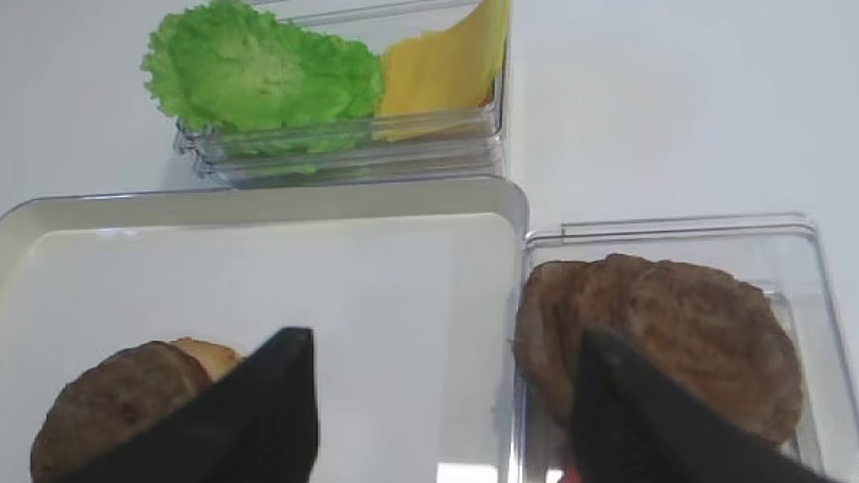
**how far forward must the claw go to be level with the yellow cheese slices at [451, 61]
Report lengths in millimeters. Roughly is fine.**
351

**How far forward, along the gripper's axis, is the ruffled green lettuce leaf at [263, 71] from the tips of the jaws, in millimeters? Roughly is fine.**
368

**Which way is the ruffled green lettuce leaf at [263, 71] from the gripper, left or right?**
left

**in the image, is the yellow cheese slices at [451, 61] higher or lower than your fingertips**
higher

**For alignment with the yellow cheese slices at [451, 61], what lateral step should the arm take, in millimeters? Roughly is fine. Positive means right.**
5

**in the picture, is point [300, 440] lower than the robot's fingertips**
yes

